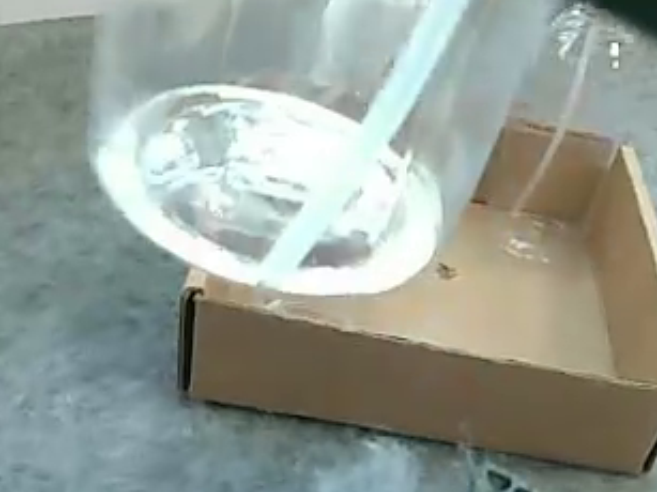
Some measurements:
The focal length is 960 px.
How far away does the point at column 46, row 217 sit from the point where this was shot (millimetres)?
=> 381 mm
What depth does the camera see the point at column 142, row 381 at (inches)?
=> 12.3 in
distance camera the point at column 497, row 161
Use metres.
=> 0.397 m
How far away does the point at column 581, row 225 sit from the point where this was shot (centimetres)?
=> 41.0 cm
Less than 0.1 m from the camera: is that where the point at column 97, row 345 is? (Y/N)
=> N
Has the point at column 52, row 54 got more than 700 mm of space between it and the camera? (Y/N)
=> N
